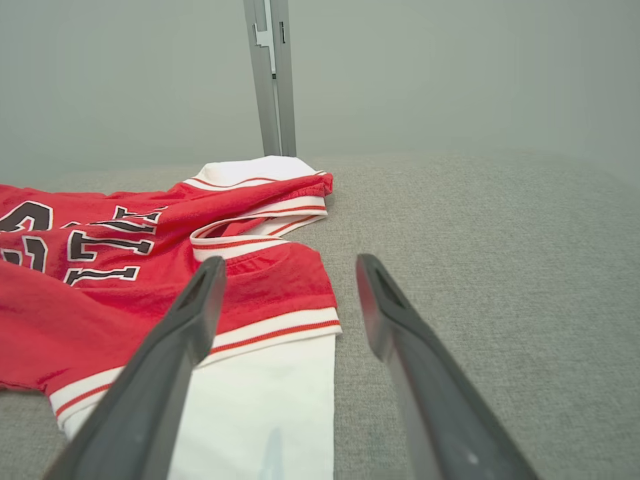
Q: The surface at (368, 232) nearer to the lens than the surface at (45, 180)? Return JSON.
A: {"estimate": true}
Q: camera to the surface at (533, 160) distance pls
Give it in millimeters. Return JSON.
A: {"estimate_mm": 429}
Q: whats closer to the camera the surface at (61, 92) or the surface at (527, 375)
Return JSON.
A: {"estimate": "surface at (527, 375)"}
